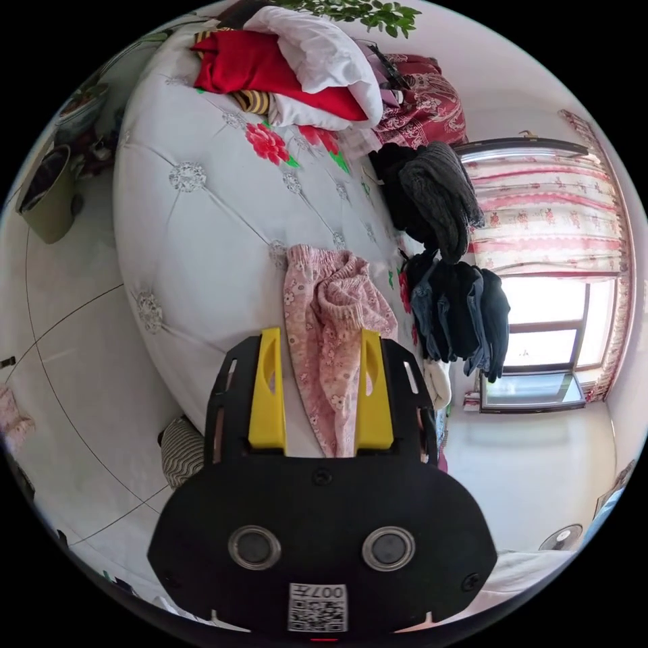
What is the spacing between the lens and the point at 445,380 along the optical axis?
0.784 meters

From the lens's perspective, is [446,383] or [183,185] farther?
[446,383]

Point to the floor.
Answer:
[74, 378]

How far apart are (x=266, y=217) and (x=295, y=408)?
9.16 inches

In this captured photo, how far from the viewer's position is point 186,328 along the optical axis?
0.459 ft

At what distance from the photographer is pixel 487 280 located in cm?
54.3

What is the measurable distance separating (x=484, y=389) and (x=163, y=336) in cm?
278.6

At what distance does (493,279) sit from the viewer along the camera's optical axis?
0.535 meters

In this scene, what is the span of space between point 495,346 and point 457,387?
2427 mm

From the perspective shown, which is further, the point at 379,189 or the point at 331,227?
the point at 379,189

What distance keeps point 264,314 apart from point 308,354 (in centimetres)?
6.6

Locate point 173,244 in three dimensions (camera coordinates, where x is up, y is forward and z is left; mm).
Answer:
(73, 123, 134)

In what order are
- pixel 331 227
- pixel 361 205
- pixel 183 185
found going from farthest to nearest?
pixel 361 205 > pixel 331 227 > pixel 183 185

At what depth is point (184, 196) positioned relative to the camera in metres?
0.122

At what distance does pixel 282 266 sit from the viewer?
0.217m

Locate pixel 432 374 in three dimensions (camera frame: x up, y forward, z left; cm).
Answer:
(-21.3, 80.1, -49.4)

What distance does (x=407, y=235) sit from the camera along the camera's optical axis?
0.792 metres

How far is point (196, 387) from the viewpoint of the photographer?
0.471 feet
